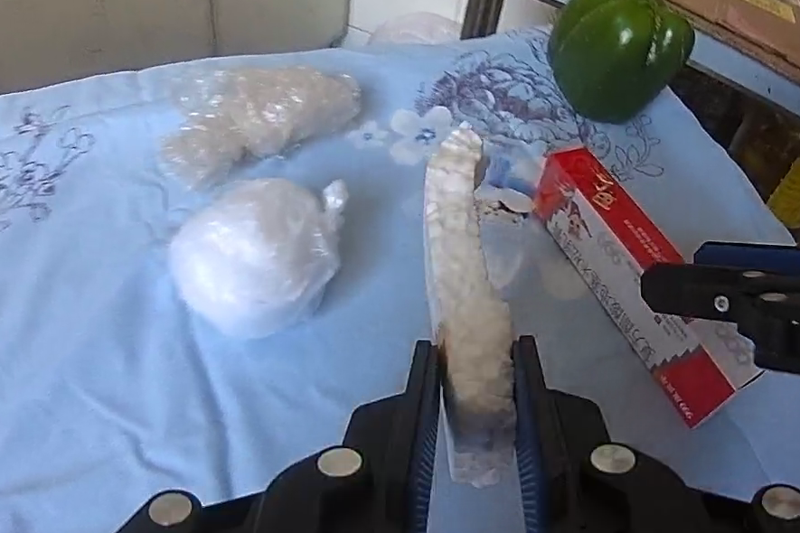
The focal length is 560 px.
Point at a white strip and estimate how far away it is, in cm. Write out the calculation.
Position in the image: (464, 274)
Endpoints: (430, 311), (505, 301)
Span in pixels = sqrt((505 - 430)^2 + (311 - 301)^2) = 76 px
True span ≈ 1.6 cm
Depth = focal length * true span / span in pixels = 560 * 1.6 / 76 = 11.8 cm
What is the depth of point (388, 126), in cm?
30.8
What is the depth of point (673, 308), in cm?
18.5
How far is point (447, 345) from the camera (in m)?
0.114
